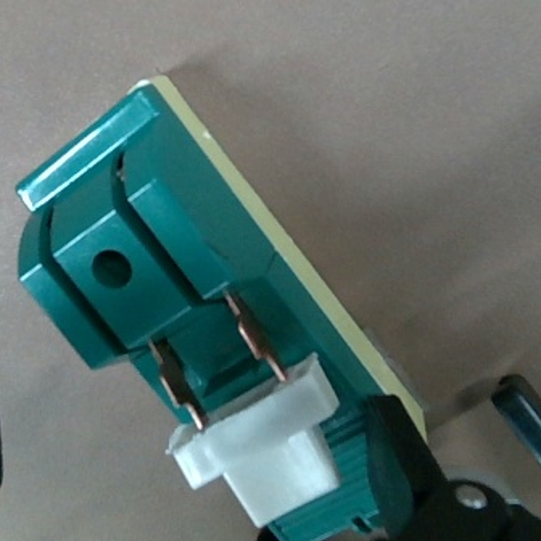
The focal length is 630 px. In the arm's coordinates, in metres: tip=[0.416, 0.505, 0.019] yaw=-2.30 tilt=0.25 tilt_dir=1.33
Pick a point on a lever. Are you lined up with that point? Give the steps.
Lever: at (263, 461)
Where the gripper would land: (185, 408)
Offset right in the picture: about 0.024 m
Offset up in the picture: about 0.004 m
Picture right, in the arm's axes = (cos(yaw), sin(yaw)) = (cos(-2.30), sin(-2.30)) = (-0.666, -0.746)
Picture up, in the arm's axes = (-sin(yaw), cos(yaw)) = (0.746, -0.666)
Move = offset right * picture right + offset up * picture up = 0.024 * (-0.666, -0.746) + 0.004 * (0.746, -0.666) = (-0.013, -0.021) m
Target = tip + move = (0.416, 0.505) + (-0.013, -0.021) = (0.403, 0.484) m
Distance to move = sqrt((-0.013)^2 + (-0.021)^2) = 0.025 m
Lined up (within 0.02 m)? 0.025 >= 0.02, so no
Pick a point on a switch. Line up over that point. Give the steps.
Switch: at (142, 258)
Where the gripper would land: (185, 408)
Offset right in the picture: about 0.000 m
Offset up in the picture: about 0.051 m
Picture right, in the arm's axes = (cos(yaw), sin(yaw)) = (cos(-2.30), sin(-2.30)) = (-0.666, -0.746)
Picture up, in the arm's axes = (-sin(yaw), cos(yaw)) = (0.746, -0.666)
Move = offset right * picture right + offset up * picture up = 0.000 * (-0.666, -0.746) + 0.051 * (0.746, -0.666) = (0.038, -0.034) m
Target = tip + move = (0.416, 0.505) + (0.038, -0.034) = (0.454, 0.471) m
Distance to move = sqrt(0.038^2 + (-0.034)^2) = 0.051 m
Lined up before moving (within 0.02 m)? 0.051 >= 0.02, so no
